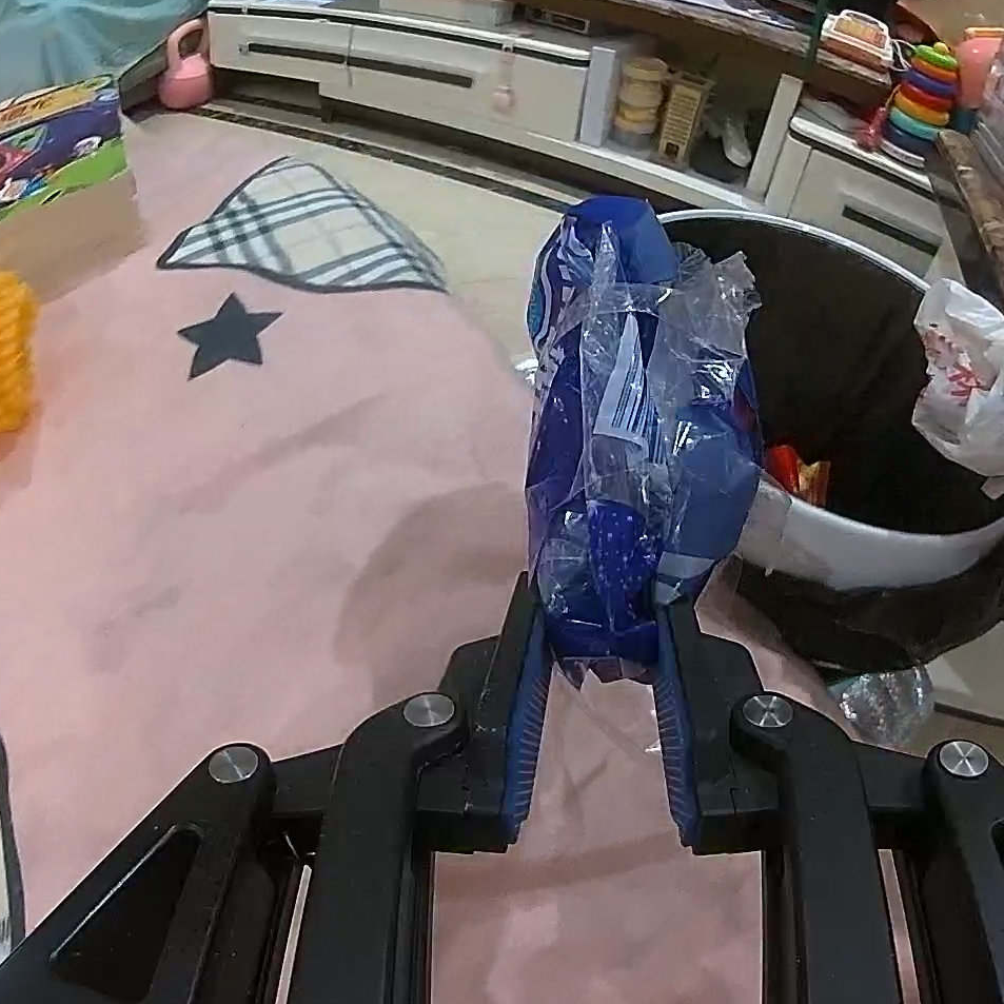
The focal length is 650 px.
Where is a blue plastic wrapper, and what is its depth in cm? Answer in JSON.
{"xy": [645, 438], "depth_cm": 11.4}
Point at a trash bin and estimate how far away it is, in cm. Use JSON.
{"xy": [908, 562], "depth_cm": 17.7}
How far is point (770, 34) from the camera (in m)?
1.019
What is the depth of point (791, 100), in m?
1.074
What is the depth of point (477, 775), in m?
0.069
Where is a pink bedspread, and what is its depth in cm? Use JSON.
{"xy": [182, 567], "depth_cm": 16.4}
